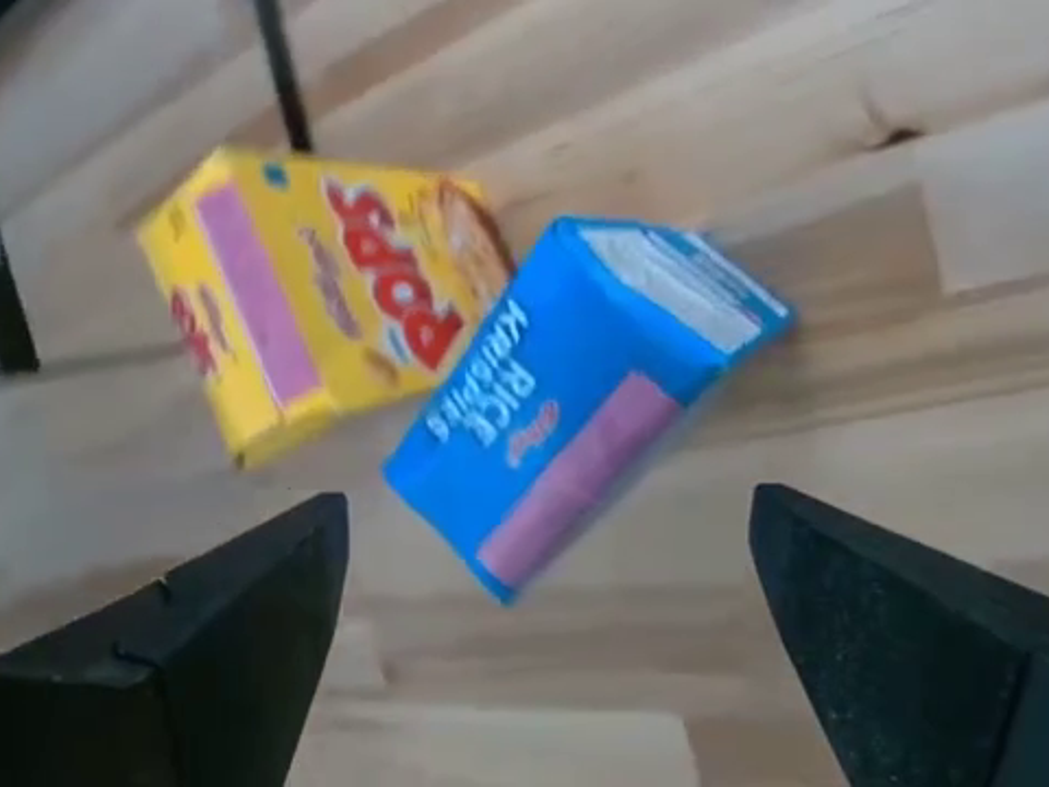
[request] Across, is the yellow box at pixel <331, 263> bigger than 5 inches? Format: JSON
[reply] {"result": false}
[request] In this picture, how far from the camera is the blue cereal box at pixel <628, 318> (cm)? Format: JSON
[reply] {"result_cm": 12.7}
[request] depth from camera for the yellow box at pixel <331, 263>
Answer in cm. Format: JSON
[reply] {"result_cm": 18.6}
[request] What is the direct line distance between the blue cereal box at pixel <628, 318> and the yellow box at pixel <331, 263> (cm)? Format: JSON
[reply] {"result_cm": 9.1}
